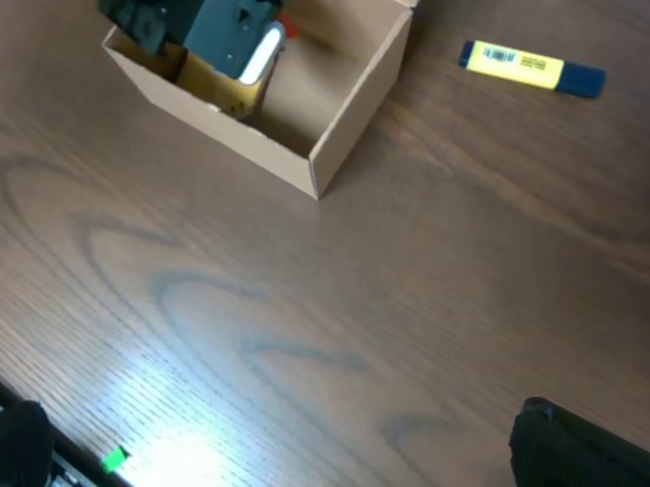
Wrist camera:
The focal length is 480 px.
Input: Seen from the wrist camera, should the robot steer its gripper left or right to retreat from the barcode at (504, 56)?
Output: Left
Input: To centre the barcode in the next shot, should the wrist yaw left or right?
Output: Right
